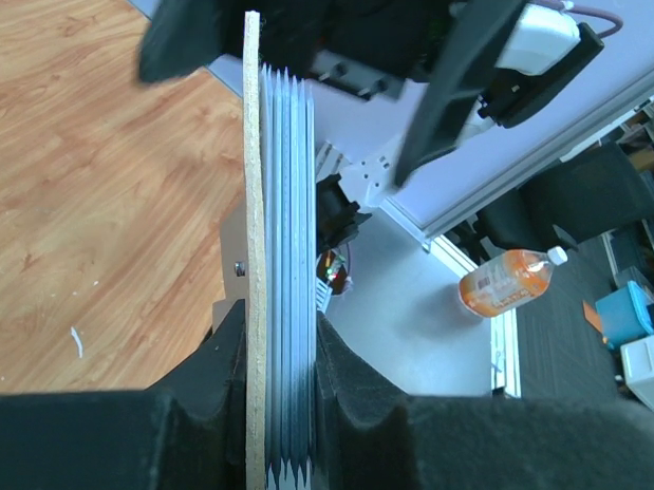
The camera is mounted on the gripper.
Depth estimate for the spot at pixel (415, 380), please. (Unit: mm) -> About 752 mm.
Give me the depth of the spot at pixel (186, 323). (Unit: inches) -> It's roughly 21.0 in from the lens.
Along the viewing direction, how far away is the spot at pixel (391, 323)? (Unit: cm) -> Somewhere near 78.7 cm.
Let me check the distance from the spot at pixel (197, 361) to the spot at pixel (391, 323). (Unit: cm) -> Just about 71.8 cm.
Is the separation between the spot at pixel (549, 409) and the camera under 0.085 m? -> yep
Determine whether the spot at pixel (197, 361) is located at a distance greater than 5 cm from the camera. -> yep
